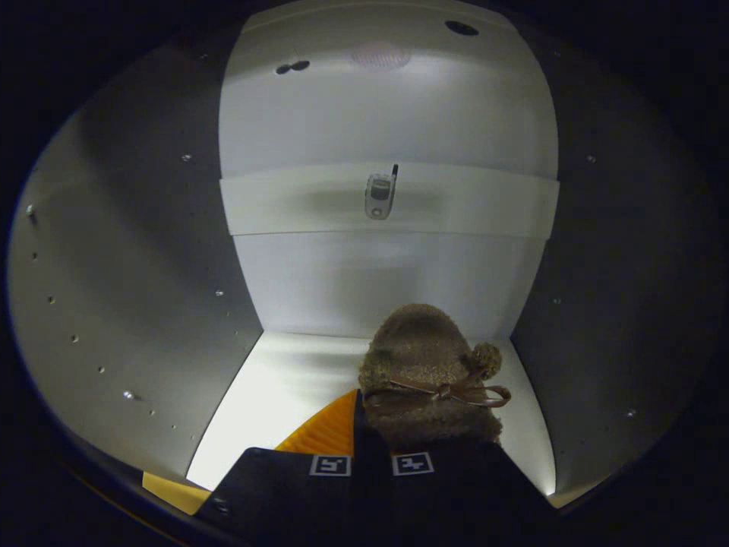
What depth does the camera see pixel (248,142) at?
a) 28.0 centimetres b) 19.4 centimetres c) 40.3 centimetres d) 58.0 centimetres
b

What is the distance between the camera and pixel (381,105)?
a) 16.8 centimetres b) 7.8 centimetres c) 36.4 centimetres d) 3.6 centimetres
a

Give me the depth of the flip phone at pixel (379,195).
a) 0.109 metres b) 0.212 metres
b

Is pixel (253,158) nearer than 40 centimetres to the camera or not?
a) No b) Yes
b

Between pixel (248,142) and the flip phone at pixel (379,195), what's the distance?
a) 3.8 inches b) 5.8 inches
b

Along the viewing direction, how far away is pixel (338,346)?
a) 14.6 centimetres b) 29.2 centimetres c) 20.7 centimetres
b

